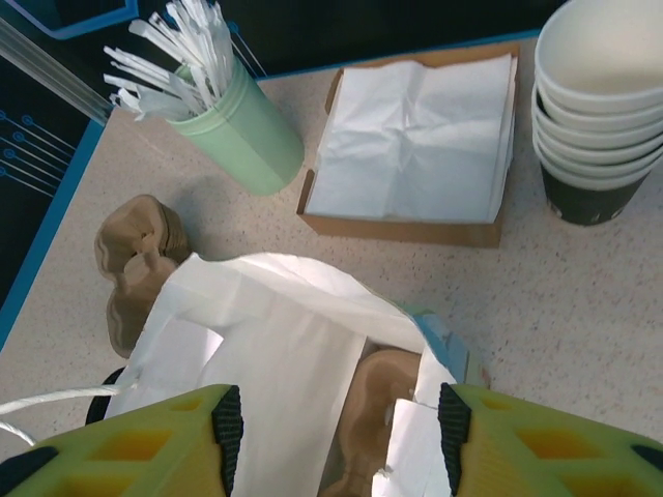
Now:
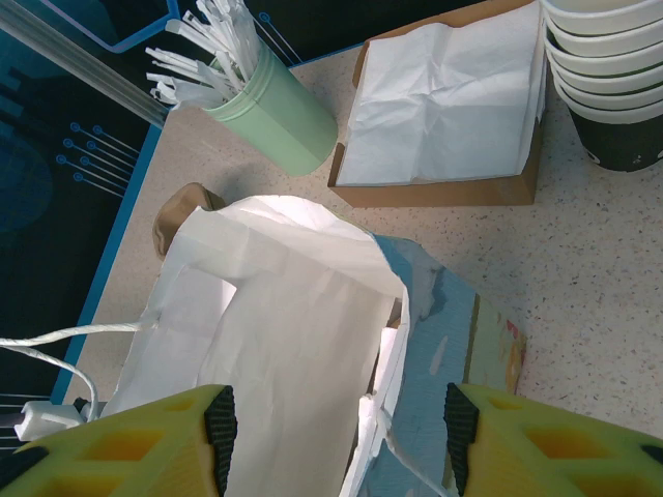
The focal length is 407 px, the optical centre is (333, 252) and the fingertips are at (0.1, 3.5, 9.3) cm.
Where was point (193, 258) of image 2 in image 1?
[180, 307]
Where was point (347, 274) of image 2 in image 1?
[326, 316]
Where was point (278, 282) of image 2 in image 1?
[262, 327]
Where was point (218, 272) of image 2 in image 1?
[204, 321]
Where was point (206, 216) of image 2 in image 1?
[200, 264]
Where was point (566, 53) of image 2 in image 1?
[551, 121]
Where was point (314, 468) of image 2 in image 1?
out of view
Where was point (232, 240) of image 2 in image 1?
[222, 287]
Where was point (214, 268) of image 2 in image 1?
[201, 317]
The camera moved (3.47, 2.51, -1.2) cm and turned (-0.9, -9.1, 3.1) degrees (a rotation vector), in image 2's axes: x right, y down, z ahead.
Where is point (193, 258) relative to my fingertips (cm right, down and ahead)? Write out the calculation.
In image 1: (180, 307)
Lens distortion: small
With the camera's turn undone = (180, 307) rotated by (0.9, 9.1, -3.1) degrees = (253, 304)
Parallax in x = 253 − 193 = 60 px
Pixels from centre = 253 − 333 = -80 px
Depth = (focal length × move right − pixels from centre × move ahead) / parallax = (407 × 3.47 − (-80) × (-1.2)) / 60 = (1412.29 − 96) / 60 = 1316.29 / 60 = 21.9 cm
Right of the camera = (x − centre x) × depth / focal length = (193 − 333) × 21.9 / 407 = -7.5 cm
Down from the camera = (y − centre y) × depth / focal length = (258 − 252) × 21.9 / 407 = 0.3 cm
Offset = (right, down, depth) − fingertips = (-7.5, 0.3, 21.9) − (0.1, 3.5, 9.3) = (-7.6, -3.2, 12.6) cm
Between the fingers? no
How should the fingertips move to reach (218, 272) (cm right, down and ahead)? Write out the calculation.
In image 1: (204, 321)
Lens distortion: small
With the camera's turn undone = (204, 321) rotated by (0.9, 9.1, -3.1) degrees = (276, 317)
Parallax in x = 276 − 218 = 58 px
Pixels from centre = 276 − 333 = -57 px
Depth = (focal length × move right − pixels from centre × move ahead) / parallax = (407 × 3.47 − (-57) × (-1.2)) / 58 = (1412.29 − 68.4) / 58 = 1343.89 / 58 = 23.2 cm
Right of the camera = (x − centre x) × depth / focal length = (218 − 333) × 23.2 / 407 = -6.6 cm
Down from the camera = (y − centre y) × depth / focal length = (272 − 252) × 23.2 / 407 = 1.1 cm
Offset = (right, down, depth) − fingertips = (-6.6, 1.1, 23.2) − (0.1, 3.5, 9.3) = (-6.7, -2.4, 13.9) cm
Between the fingers? no
